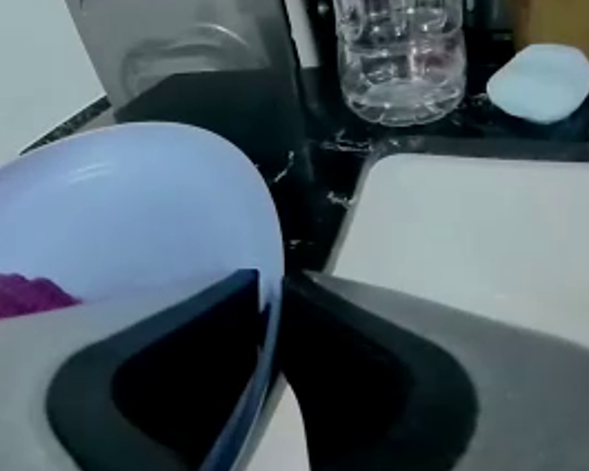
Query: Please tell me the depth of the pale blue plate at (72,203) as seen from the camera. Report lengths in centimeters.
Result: 19.9 centimeters
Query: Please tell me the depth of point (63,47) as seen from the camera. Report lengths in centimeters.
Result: 144.6 centimeters
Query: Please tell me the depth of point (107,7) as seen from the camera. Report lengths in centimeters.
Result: 47.0 centimeters
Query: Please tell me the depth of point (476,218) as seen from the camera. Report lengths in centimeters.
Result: 16.4 centimeters
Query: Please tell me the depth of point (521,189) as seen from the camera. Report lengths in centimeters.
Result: 16.5 centimeters
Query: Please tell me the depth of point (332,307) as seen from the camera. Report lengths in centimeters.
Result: 9.5 centimeters
